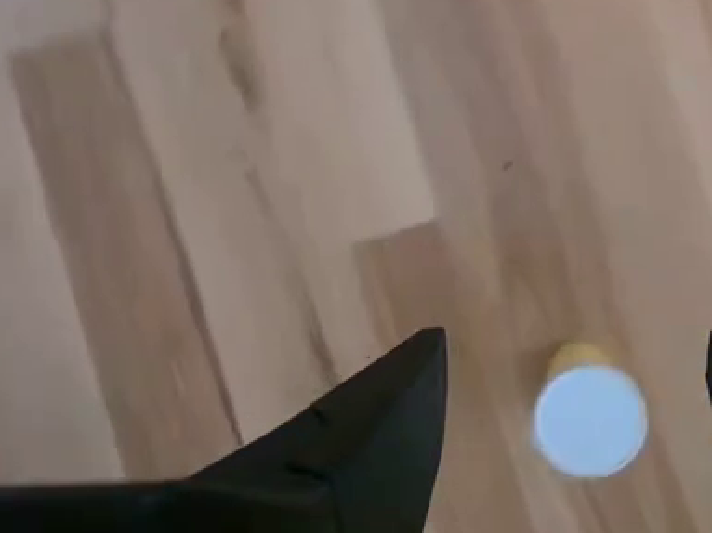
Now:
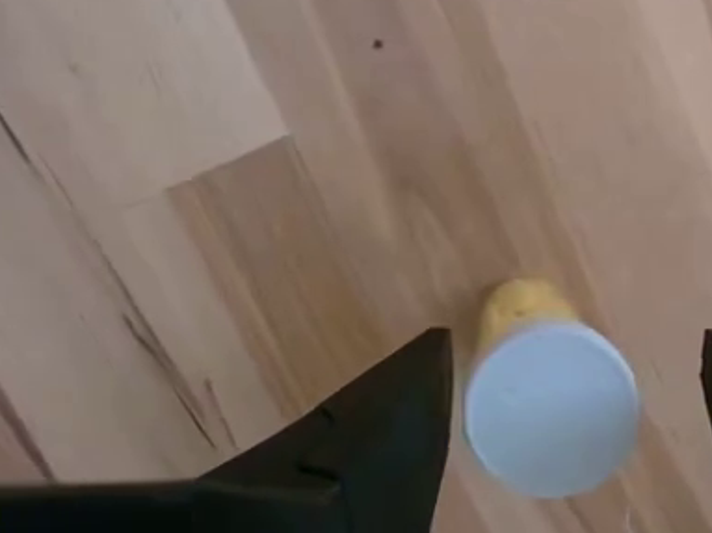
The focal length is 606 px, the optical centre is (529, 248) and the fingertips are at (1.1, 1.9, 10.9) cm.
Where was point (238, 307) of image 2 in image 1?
[386, 339]
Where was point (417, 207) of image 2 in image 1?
[517, 282]
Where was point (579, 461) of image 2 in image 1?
[609, 450]
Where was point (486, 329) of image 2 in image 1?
[549, 370]
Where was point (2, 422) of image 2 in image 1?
[215, 388]
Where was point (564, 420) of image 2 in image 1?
[602, 422]
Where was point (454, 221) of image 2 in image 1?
[542, 295]
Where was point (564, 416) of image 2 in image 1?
[603, 420]
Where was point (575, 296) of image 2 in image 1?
[622, 359]
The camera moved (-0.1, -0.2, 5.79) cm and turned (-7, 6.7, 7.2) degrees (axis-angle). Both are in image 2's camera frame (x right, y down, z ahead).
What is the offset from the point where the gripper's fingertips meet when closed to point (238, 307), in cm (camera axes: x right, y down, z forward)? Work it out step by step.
In image 1: (386, 339)
Lens distortion: small
Without the rotation = (386, 339) rotated by (7, -6.7, -7.2) degrees = (320, 288)
Shift in x = 320 - 238 = 82 px
Pixels from centre = 320 - 529 = -209 px
Depth = (focal length * move right - pixels from centre * move ahead) / shift = (606 * (-0.1) - (-209) * 5.79) / 82 = (-60.6 - (-1210.11)) / 82 = 1149.51 / 82 = 14.0 cm
Right of the camera = (x - centre x) * depth / focal length = (238 - 529) * 14.0 / 606 = -6.7 cm
Down from the camera = (y - centre y) * depth / focal length = (307 - 248) * 14.0 / 606 = 1.4 cm
Offset = (right, down, depth) - fingertips = (-6.7, 1.4, 14.0) - (1.1, 1.9, 10.9) = (-7.8, -0.5, 3.1) cm
Between the fingers? no
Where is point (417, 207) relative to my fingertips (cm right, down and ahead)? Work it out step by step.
In image 1: (517, 282)
Lens distortion: small
Without the rotation = (517, 282) rotated by (7, -6.7, -7.2) degrees = (445, 214)
Shift in x = 445 - 417 = 28 px
Pixels from centre = 445 - 529 = -84 px
Depth = (focal length * move right - pixels from centre * move ahead) / shift = (606 * (-0.1) - (-84) * 5.79) / 28 = (-60.6 - (-486.36)) / 28 = 425.76 / 28 = 15.2 cm
Right of the camera = (x - centre x) * depth / focal length = (417 - 529) * 15.2 / 606 = -2.8 cm
Down from the camera = (y - centre y) * depth / focal length = (207 - 248) * 15.2 / 606 = -1.0 cm
Offset = (right, down, depth) - fingertips = (-2.8, -1.0, 15.2) - (1.1, 1.9, 10.9) = (-3.9, -2.9, 4.3) cm
Between the fingers? no
